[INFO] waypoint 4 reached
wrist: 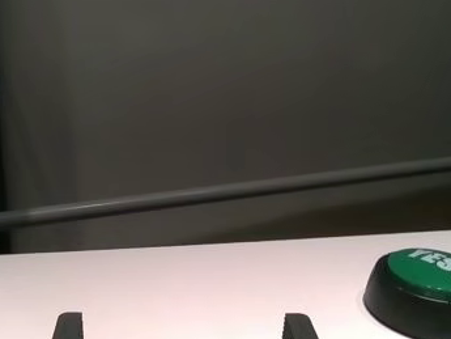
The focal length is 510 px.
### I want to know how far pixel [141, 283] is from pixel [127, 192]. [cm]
49.4

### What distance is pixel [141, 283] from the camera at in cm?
39.1

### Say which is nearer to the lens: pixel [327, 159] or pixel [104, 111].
pixel [104, 111]

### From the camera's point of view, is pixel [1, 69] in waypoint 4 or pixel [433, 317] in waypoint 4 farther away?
pixel [1, 69] in waypoint 4

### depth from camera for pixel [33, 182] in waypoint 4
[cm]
80.7

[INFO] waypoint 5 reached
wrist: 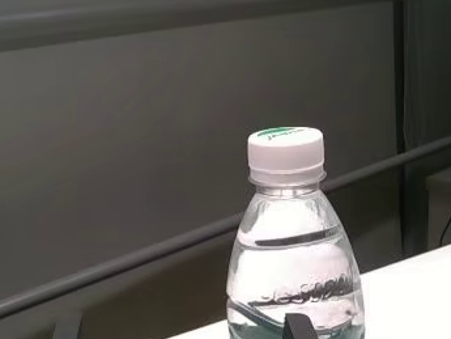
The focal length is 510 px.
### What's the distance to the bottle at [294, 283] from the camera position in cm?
20.1

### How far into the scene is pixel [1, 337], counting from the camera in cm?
82.0

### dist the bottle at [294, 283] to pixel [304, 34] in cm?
100.6

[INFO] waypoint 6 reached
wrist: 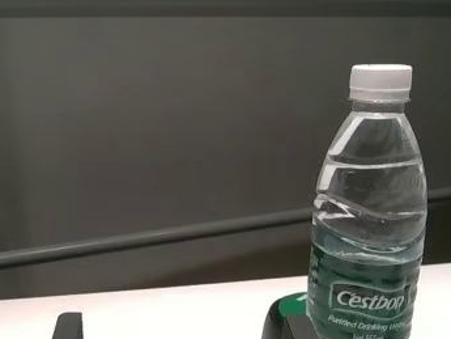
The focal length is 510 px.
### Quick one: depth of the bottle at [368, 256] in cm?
27.8

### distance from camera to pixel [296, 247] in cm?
112.5

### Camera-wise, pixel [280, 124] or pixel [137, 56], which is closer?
pixel [137, 56]

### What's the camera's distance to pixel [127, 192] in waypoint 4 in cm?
87.2

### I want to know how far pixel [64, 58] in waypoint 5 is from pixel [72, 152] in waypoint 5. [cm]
15.4

